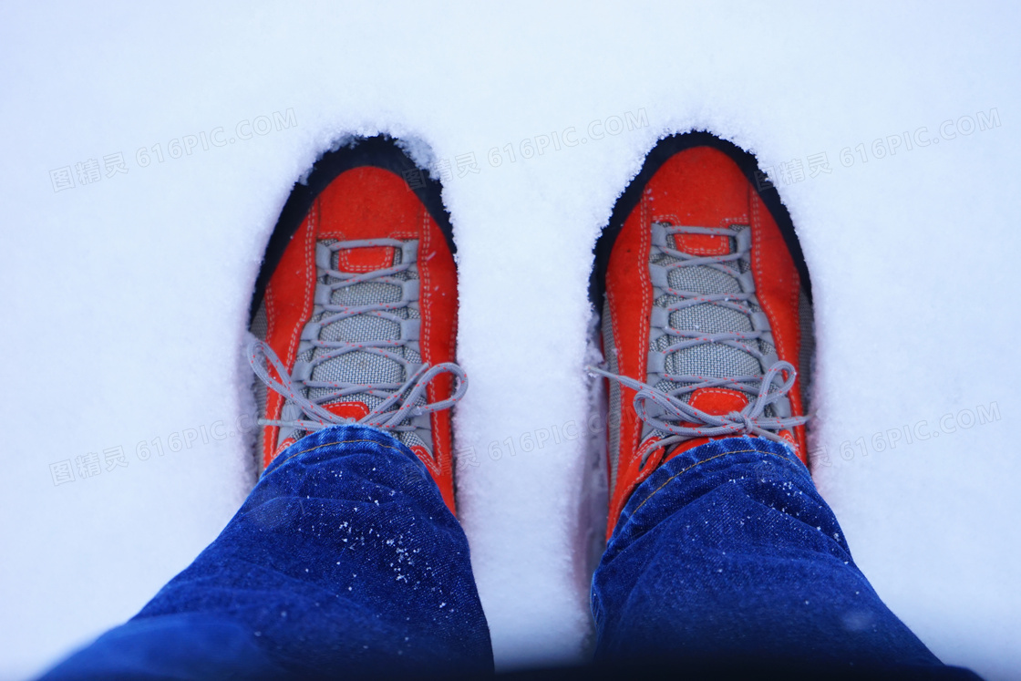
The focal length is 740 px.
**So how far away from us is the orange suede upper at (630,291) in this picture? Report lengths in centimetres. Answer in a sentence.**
In camera coordinates, the orange suede upper at (630,291) has a depth of 38.2 cm.

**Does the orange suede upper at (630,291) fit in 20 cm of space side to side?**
yes

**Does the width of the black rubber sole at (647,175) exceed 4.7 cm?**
yes

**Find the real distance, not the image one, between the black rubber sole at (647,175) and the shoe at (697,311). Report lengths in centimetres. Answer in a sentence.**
The straight-line distance between the black rubber sole at (647,175) and the shoe at (697,311) is 7.3 cm.

